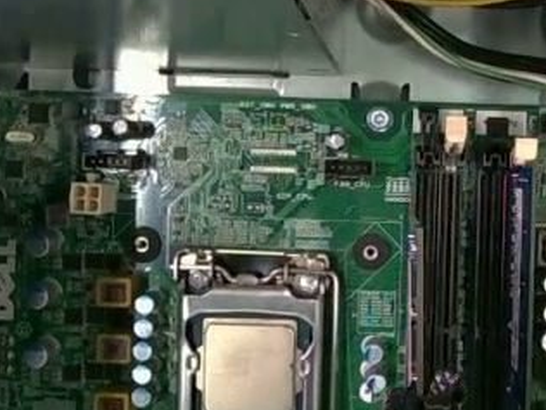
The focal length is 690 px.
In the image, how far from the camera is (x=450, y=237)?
0.704 feet

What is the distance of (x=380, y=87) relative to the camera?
0.229 metres

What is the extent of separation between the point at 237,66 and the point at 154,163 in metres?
0.042

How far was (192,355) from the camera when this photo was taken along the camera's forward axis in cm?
22.9

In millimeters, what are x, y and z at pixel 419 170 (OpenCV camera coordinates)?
(47, -11, 217)

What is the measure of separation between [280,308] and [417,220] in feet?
0.171

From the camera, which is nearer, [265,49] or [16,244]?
[265,49]

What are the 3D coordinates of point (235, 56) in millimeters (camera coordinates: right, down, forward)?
(-11, -44, 204)

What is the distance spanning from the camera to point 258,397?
22.7 cm

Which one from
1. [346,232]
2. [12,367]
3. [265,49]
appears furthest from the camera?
[12,367]

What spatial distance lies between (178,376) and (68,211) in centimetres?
6.4

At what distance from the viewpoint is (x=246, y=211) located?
23.0 centimetres

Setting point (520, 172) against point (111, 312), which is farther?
point (111, 312)

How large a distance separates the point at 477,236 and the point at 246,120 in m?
0.084

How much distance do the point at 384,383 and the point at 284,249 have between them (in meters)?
0.054

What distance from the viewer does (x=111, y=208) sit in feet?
0.771

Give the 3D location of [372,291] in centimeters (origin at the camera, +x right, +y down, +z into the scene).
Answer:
(3.3, 2.8, 22.4)

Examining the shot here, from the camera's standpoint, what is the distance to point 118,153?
23.2 centimetres

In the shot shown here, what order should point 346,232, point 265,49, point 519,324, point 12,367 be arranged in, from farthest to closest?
1. point 12,367
2. point 346,232
3. point 519,324
4. point 265,49

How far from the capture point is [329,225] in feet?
0.740

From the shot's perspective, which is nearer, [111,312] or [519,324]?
[519,324]

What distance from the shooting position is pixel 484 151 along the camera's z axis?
0.682 feet

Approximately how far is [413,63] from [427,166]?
0.124ft
